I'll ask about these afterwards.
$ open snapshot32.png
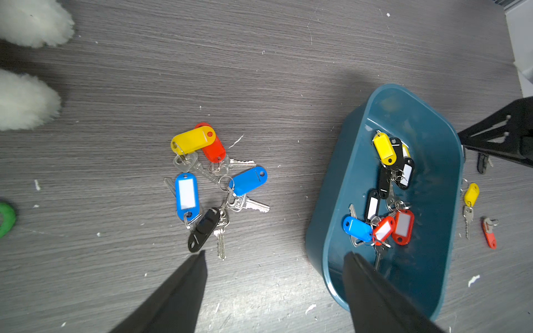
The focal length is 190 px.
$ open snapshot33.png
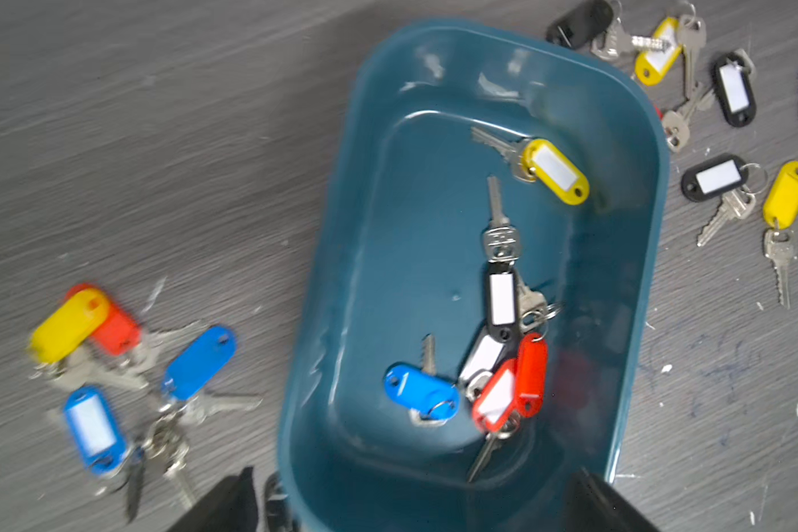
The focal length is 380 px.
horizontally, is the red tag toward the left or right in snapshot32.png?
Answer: right
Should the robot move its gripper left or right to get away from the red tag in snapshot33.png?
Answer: left
